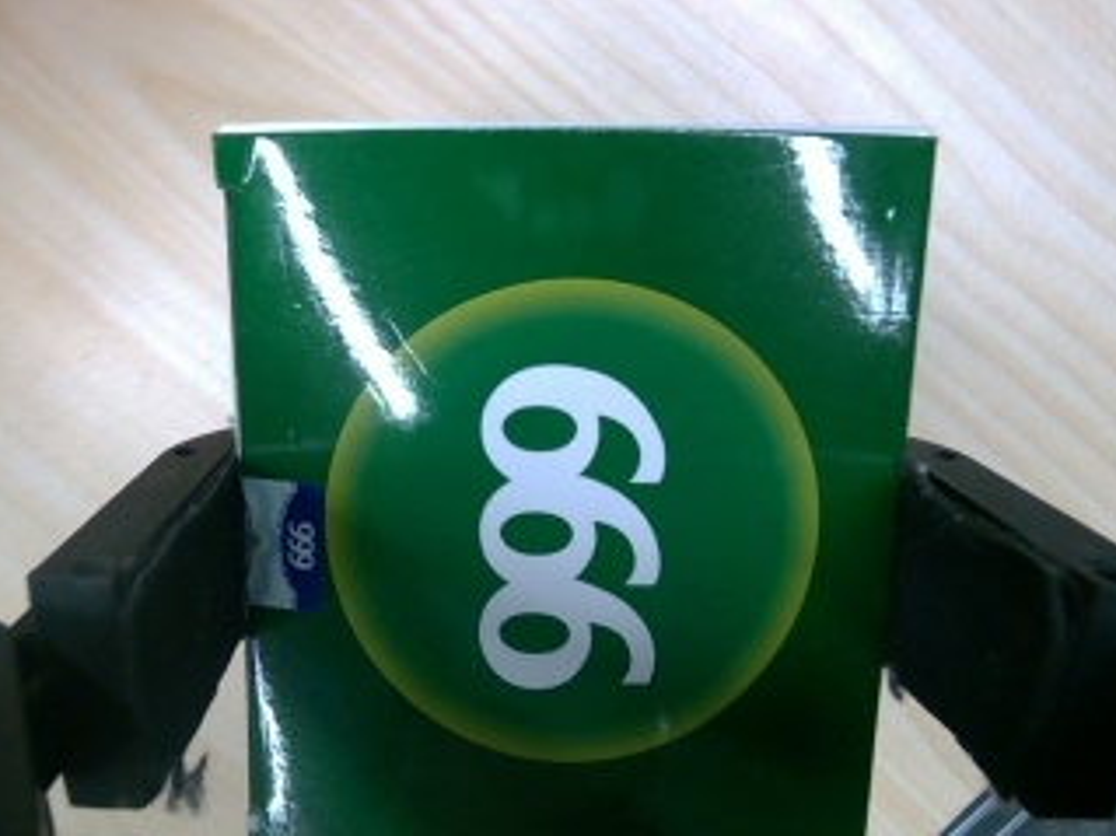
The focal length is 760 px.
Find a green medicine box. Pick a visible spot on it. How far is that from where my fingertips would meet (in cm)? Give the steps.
Where the fingertips would meet: pixel (541, 460), depth: about 11.2 cm
Green medicine box: pixel (578, 320), depth: about 8.2 cm
Ahead = object depth - fingertip depth = 8.2 - 11.2 = -3.0 cm
Right of the fingertips: about 0.2 cm
Down from the fingertips: about -1.7 cm
Total distance = sqrt(ahead^2 + right^2 + down^2) = sqrt((-3.0)^2 + 0.2^2 + (-1.7)^2) = 3.5 cm
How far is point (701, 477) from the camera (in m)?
0.08
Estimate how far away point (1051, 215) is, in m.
0.19
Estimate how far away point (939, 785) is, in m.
0.21
